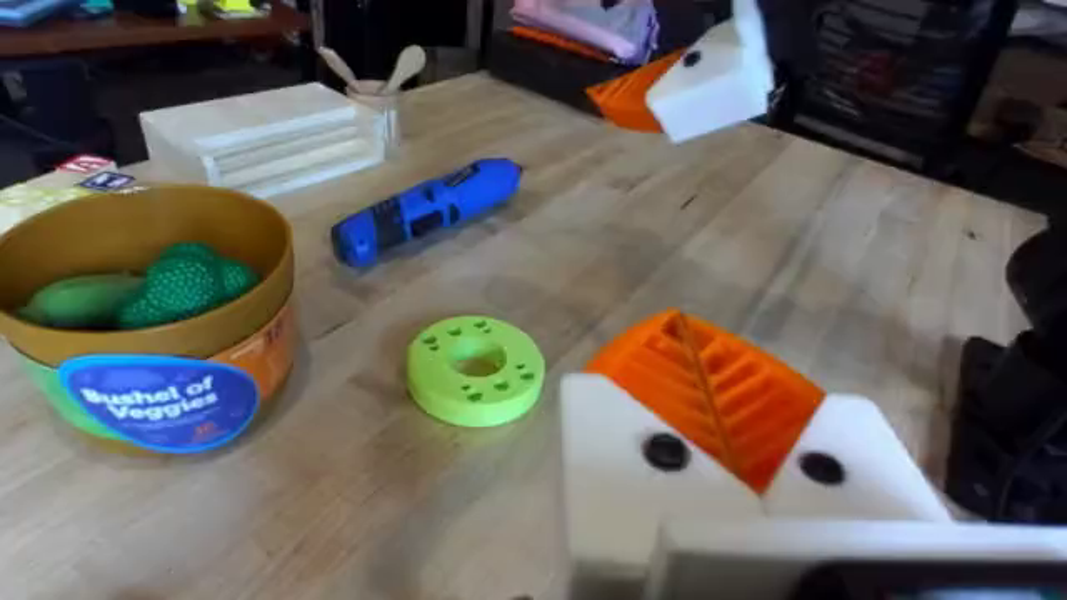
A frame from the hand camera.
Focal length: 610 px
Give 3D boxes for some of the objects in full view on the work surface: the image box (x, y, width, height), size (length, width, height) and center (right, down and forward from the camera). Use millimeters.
lime green ring: [407, 315, 138, 112]; [84, 83, 22]; [-37, 47, 391] mm

